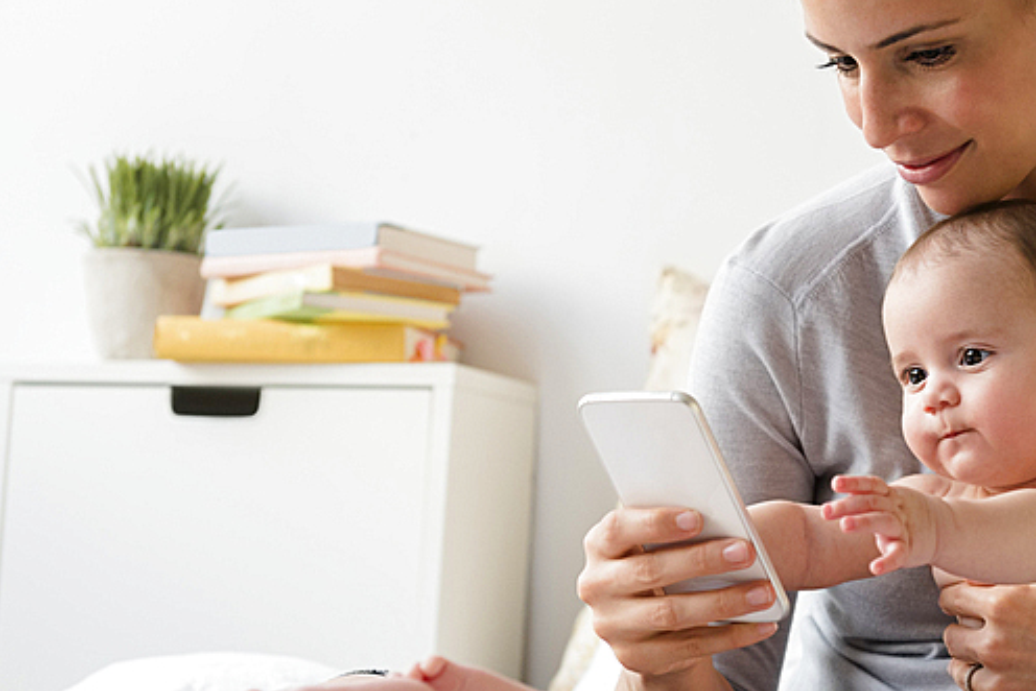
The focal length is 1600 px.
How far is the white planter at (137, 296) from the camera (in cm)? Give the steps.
Edge pixels: (86, 301), (202, 301)
Actual size ≈ 16.3 cm
Size in the image = 202 − 86 = 116 px
Depth = focal length × actual size / size in the image = 1600 × 16.3 / 116 = 224.8 cm
